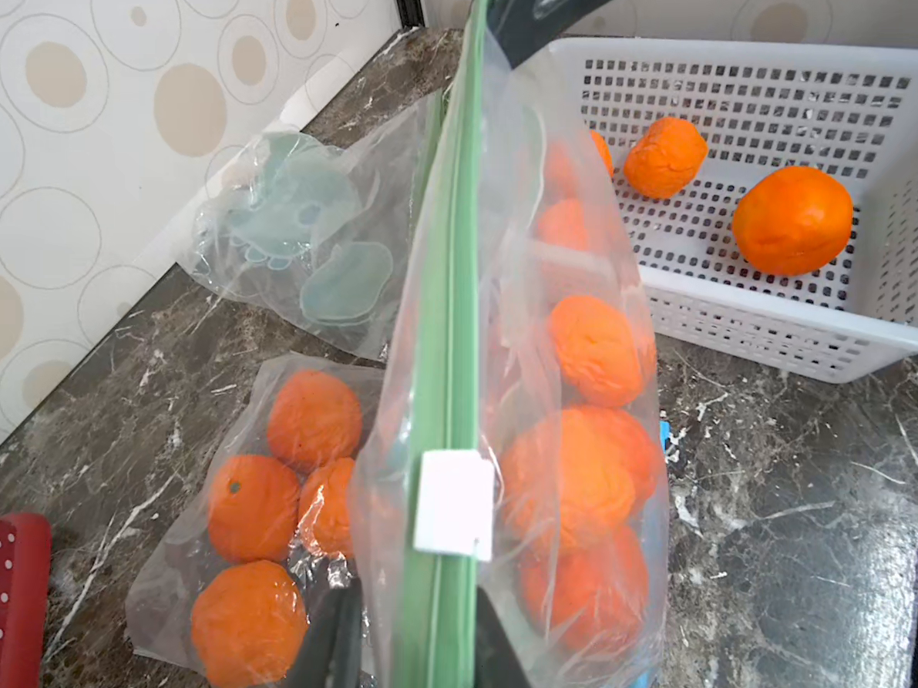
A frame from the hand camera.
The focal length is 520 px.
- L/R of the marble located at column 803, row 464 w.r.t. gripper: Right.
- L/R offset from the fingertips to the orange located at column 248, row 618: Left 10 centimeters.
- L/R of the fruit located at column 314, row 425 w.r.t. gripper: Left.
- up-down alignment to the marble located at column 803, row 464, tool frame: Down 15 centimeters.
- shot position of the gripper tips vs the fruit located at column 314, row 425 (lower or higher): Lower.
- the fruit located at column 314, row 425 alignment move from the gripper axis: Left 6 centimeters and down 15 centimeters.
